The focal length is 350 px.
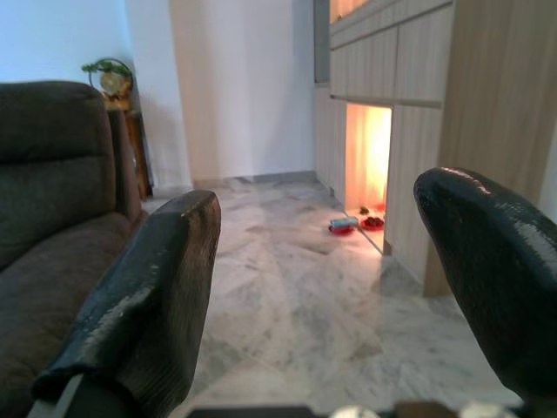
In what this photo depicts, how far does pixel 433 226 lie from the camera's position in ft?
0.31

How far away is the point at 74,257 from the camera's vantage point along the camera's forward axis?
0.84 m

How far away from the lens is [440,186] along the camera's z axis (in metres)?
0.09

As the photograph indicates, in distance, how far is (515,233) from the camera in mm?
65

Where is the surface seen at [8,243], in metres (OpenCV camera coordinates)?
(-0.680, 0.090, 0.871)

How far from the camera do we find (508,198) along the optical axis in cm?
7.2

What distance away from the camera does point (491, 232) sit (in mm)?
69

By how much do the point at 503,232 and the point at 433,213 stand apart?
0.087ft

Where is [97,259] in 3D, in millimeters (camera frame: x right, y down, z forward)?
(-435, 124, 835)

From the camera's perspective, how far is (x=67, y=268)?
2.773 feet

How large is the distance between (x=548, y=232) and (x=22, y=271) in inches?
41.38

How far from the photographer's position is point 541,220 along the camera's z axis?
0.07 metres

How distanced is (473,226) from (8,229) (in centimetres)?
107.5

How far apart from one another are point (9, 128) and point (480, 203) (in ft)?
3.53

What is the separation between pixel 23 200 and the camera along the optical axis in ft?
2.86

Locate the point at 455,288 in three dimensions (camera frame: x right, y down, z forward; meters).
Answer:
(0.044, 0.020, 0.087)

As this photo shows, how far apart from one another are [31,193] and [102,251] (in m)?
0.25

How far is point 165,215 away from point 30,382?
616mm
